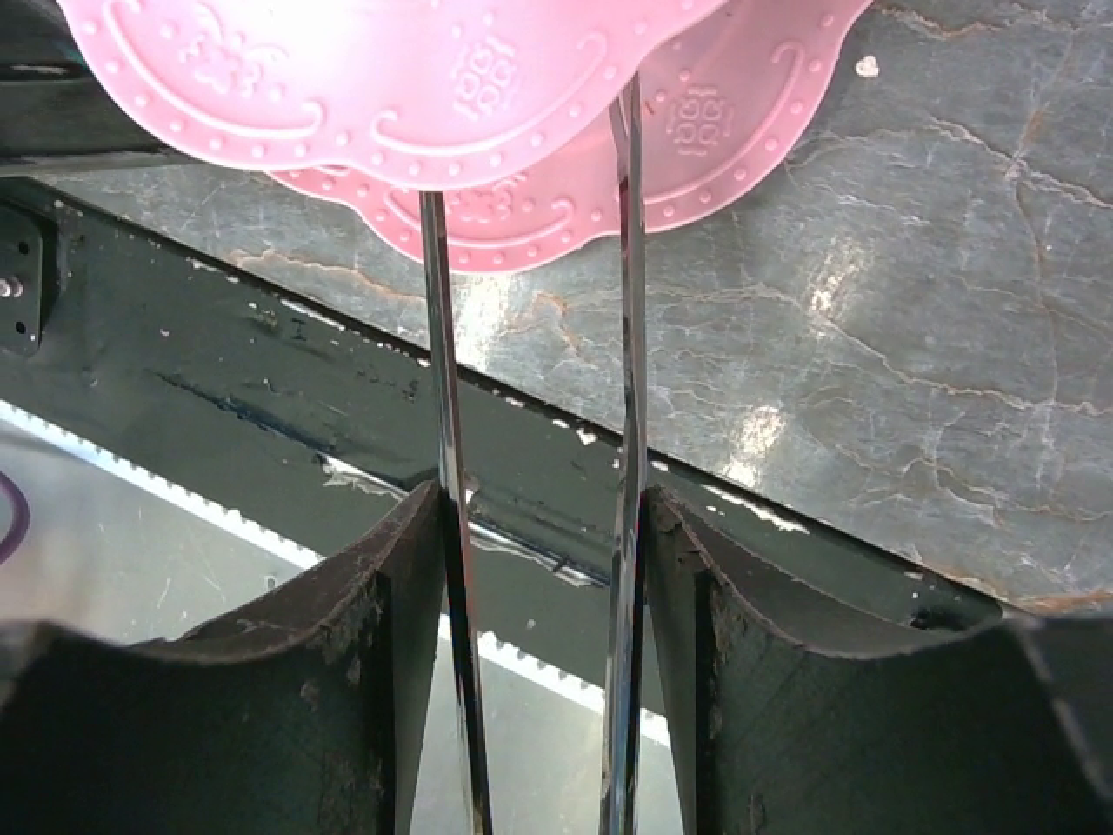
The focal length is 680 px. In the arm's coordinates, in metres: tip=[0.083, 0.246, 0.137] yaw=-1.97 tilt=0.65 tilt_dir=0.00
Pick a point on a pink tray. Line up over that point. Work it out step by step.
Pink tray: at (733, 91)
Spot straight below the gripper: (636, 374)
Gap right in the picture ≈ 0.030 m
Gap up in the picture ≈ 0.098 m
Picture right, in the arm's axes = (cos(yaw), sin(yaw)) = (cos(-1.97), sin(-1.97)) = (-0.389, -0.921)
Picture up, in the arm's axes = (-sin(yaw), cos(yaw)) = (0.921, -0.389)
Move = gap right × picture right + gap up × picture up = 0.030 × (-0.389, -0.921) + 0.098 × (0.921, -0.389) = (0.079, -0.066) m
Target = tip + move = (0.083, 0.246) + (0.079, -0.066) = (0.162, 0.180) m
Distance to move = √(0.079² + (-0.066)²) = 0.103 m
Lined up before moving (within 0.02 m)? 0.103 ≥ 0.02, so no
